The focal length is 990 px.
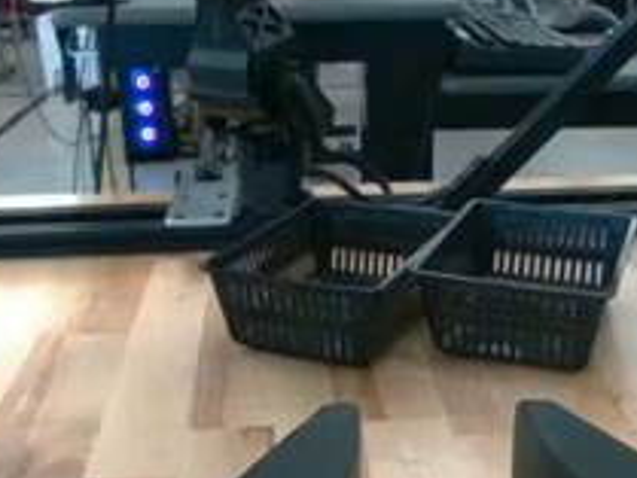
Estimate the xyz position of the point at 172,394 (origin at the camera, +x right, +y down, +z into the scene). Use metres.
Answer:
(-0.078, 0.084, 0.534)

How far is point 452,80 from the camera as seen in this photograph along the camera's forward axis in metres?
1.132

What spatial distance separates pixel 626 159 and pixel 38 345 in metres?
0.660

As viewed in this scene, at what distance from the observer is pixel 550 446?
0.092 meters

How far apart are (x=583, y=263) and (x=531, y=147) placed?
0.121 metres

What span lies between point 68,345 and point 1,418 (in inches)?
3.69

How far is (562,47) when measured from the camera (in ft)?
3.656

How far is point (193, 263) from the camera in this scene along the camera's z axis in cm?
73.6

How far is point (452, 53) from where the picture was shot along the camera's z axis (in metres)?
1.132

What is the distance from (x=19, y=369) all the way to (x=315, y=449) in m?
0.512

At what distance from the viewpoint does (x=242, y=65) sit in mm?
706

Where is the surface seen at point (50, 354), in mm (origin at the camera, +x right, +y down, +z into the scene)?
(-158, 69, 588)

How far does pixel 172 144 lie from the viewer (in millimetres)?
1196

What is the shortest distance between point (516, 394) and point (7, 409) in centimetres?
26.9

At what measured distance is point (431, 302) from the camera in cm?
57.1

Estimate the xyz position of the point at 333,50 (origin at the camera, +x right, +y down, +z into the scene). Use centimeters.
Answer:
(1.9, -21.4, 113.2)

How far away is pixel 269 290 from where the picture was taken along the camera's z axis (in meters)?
0.574
